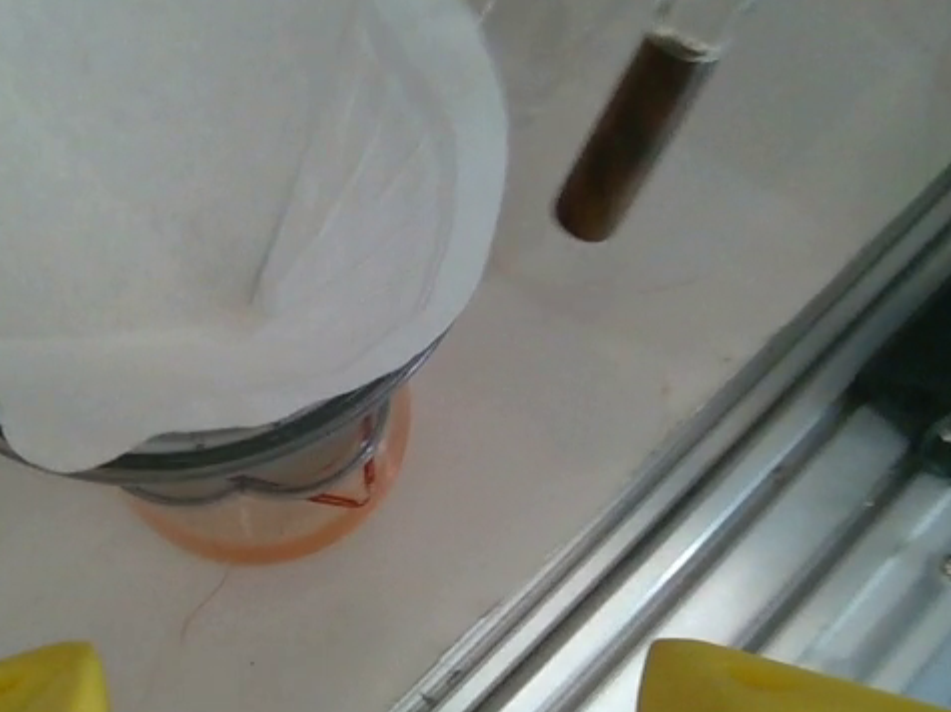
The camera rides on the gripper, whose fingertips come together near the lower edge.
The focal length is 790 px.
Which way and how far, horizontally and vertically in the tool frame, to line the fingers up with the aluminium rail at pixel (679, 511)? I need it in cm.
right 11.2 centimetres / down 8.9 centimetres
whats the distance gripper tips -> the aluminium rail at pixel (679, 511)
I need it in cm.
roughly 21.9 centimetres
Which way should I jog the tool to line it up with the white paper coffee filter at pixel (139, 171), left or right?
left
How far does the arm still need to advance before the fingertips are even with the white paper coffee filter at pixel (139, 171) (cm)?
roughly 8.5 centimetres
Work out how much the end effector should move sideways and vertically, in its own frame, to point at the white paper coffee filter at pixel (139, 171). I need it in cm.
left 4.4 centimetres / up 4.4 centimetres
